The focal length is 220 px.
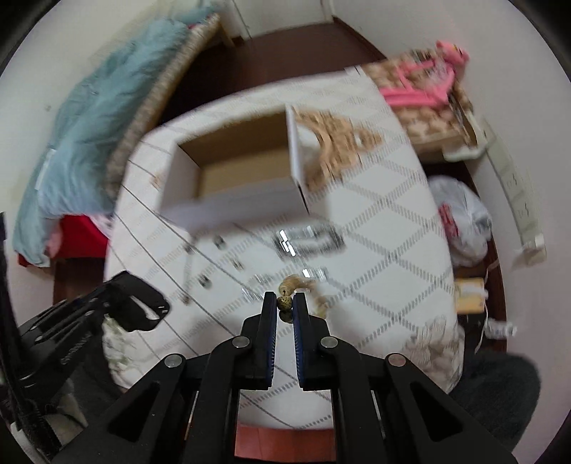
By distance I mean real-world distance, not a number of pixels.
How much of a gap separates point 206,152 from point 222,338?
0.27m

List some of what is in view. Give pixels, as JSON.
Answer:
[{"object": "thin necklace", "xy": [187, 275]}, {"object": "wooden bead bracelet", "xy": [298, 286]}]

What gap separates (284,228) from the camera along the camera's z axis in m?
0.27

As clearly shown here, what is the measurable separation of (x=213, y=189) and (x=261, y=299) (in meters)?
0.18

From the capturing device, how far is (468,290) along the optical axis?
452mm

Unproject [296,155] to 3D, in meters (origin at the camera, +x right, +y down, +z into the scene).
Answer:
(0.013, -0.090, 0.217)

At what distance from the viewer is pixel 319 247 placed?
250 millimetres

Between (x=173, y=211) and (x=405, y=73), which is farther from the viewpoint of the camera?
(x=405, y=73)

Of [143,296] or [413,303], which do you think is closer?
[143,296]

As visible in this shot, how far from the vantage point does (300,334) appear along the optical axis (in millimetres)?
86

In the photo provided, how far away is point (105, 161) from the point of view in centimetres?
42.7

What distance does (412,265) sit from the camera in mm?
215

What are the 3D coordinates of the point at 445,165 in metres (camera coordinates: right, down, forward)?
(0.600, -0.288, 0.619)

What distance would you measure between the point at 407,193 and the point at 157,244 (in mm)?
371

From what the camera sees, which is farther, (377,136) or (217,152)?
(217,152)

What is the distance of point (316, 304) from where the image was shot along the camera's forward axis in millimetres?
230

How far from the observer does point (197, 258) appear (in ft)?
0.94

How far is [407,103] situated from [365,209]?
58.5 cm
